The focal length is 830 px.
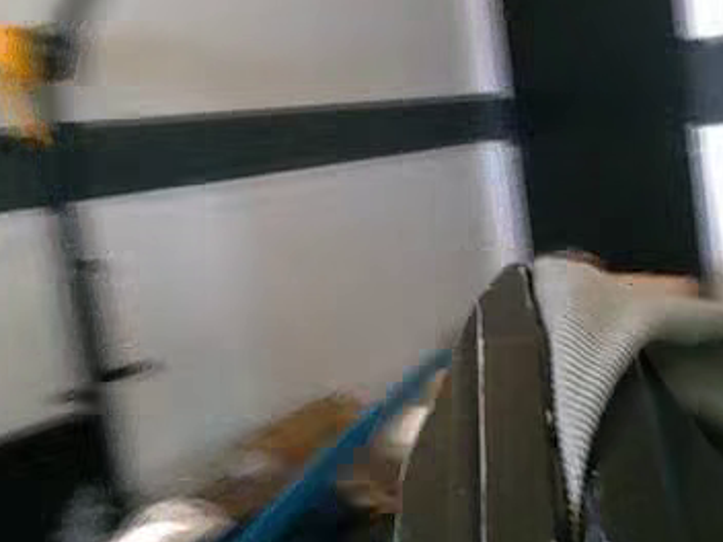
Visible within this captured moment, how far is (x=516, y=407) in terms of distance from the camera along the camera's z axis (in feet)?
0.263

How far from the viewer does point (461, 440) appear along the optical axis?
8.0 cm

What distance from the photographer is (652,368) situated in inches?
3.42

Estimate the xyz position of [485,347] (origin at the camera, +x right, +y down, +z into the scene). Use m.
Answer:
(0.013, 0.008, 0.088)

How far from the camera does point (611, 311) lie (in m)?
0.090

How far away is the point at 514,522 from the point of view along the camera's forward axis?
0.072m

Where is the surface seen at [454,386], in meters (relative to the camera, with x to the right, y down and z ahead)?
(0.010, 0.012, 0.085)

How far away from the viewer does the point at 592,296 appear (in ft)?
0.305

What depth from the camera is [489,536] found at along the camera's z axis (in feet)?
0.234

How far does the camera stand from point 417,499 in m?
0.076

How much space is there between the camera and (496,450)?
7.7 centimetres

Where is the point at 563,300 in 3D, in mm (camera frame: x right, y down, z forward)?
(23, 3, 92)
